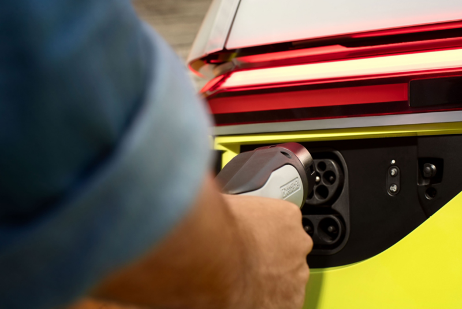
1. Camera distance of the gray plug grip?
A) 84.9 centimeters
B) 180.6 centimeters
A)
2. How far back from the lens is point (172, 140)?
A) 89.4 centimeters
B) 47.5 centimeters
B)
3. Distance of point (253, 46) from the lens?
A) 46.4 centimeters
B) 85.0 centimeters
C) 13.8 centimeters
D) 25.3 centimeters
B)
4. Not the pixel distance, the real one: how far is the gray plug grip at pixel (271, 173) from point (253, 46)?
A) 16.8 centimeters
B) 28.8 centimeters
A)
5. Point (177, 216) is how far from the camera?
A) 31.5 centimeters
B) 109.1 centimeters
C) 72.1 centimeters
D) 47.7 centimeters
D)
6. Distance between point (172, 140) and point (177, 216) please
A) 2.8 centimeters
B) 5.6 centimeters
B)
